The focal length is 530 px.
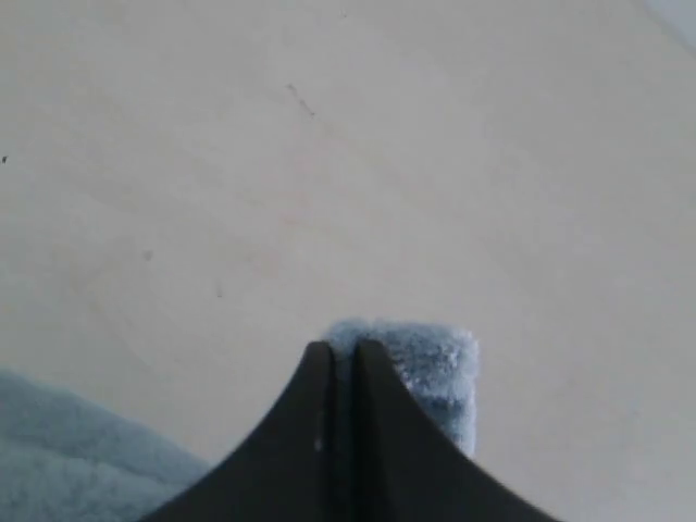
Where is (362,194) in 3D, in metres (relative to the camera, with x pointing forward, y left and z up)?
(0.309, -0.009, 0.026)

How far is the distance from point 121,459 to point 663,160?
0.41 m

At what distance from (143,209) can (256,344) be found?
0.286 ft

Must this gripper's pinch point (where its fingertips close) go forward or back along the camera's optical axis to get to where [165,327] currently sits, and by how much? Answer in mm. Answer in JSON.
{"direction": "forward", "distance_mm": 138}

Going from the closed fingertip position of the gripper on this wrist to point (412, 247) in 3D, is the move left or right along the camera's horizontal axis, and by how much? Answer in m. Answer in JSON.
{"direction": "right", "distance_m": 0.039}

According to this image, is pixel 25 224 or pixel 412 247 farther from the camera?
pixel 412 247

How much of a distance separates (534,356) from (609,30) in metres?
0.25

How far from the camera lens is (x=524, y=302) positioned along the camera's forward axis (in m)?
0.33

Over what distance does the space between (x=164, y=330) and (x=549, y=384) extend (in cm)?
22.8

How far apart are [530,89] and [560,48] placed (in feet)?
0.15

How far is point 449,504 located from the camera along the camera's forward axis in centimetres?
6.2

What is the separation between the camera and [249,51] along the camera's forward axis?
29.9 centimetres

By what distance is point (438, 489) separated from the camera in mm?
66

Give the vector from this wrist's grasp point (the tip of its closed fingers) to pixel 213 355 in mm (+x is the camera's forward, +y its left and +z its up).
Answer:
(144, 65, -25)

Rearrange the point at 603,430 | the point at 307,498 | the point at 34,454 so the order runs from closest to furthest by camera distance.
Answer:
the point at 307,498, the point at 34,454, the point at 603,430

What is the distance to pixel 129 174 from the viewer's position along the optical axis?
26.5 cm

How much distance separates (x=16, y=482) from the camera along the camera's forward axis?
224 millimetres

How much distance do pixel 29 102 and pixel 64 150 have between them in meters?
0.03

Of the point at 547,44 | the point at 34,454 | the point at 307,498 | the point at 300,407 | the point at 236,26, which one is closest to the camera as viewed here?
the point at 307,498

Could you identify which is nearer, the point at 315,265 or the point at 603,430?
the point at 315,265

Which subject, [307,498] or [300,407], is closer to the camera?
[307,498]

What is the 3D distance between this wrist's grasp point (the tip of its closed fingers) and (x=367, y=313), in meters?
0.18

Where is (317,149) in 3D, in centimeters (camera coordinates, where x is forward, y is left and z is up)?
(30.3, 1.7, 5.1)

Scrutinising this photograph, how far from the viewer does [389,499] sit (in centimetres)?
6.3

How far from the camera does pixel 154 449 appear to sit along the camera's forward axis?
0.806ft

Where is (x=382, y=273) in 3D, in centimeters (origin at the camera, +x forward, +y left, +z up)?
(30.4, -2.0, -1.9)

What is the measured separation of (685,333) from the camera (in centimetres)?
37.9
